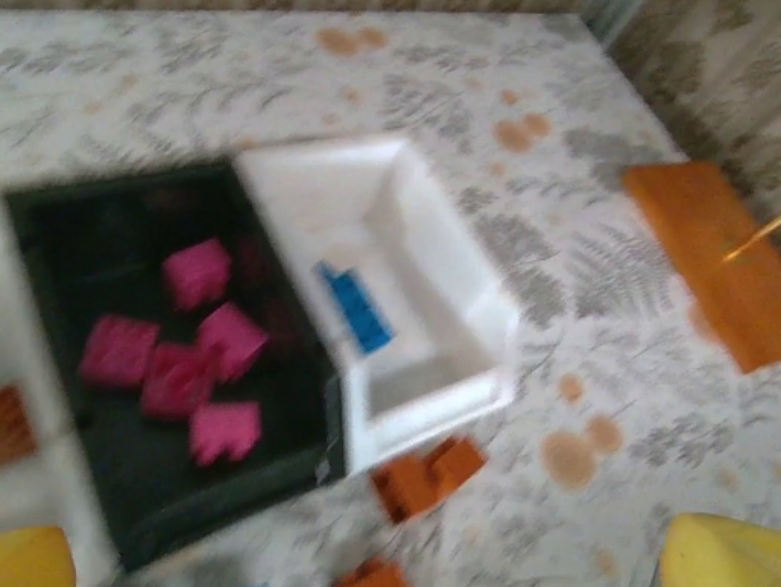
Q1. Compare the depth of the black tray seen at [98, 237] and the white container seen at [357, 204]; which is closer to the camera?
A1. The black tray.

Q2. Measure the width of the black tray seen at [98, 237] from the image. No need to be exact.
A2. 112 mm.

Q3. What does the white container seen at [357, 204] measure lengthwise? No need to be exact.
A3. 185 mm.

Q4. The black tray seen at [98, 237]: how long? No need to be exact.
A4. 178 mm.

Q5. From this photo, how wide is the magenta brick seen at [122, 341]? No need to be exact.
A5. 32 mm.

